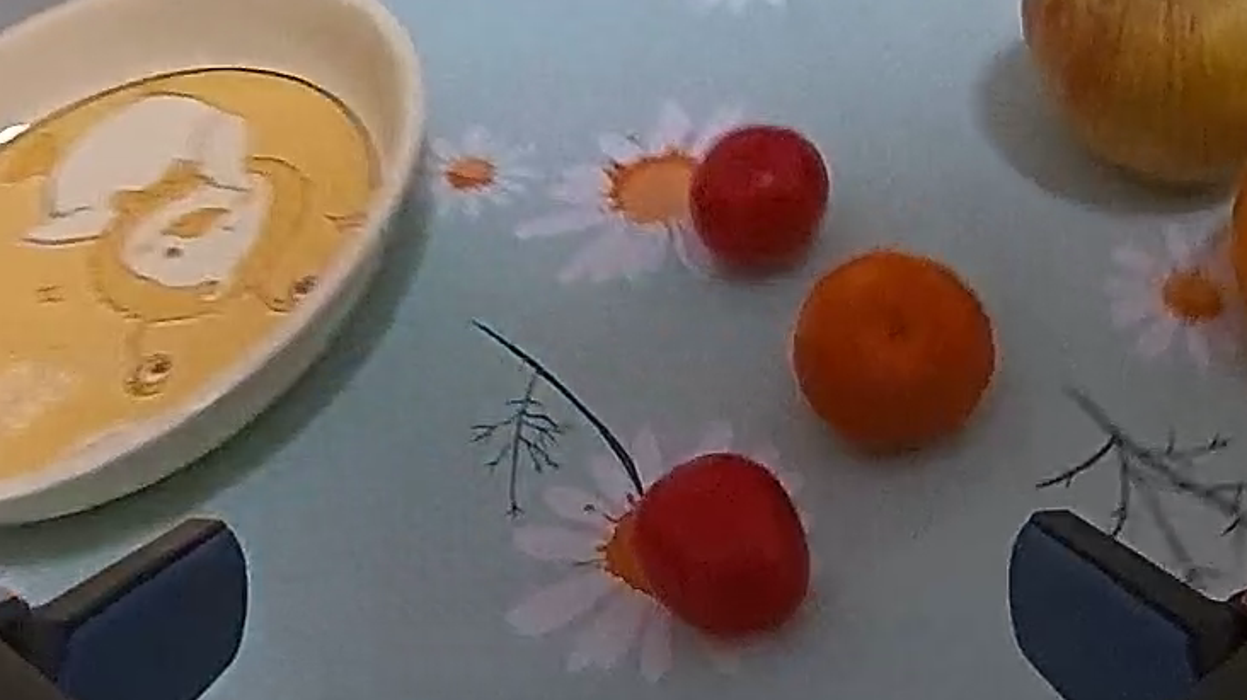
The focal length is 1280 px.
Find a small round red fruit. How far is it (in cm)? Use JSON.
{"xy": [719, 542], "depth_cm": 21.5}
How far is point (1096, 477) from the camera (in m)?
0.235
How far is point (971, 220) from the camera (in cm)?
29.0
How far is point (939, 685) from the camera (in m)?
0.211
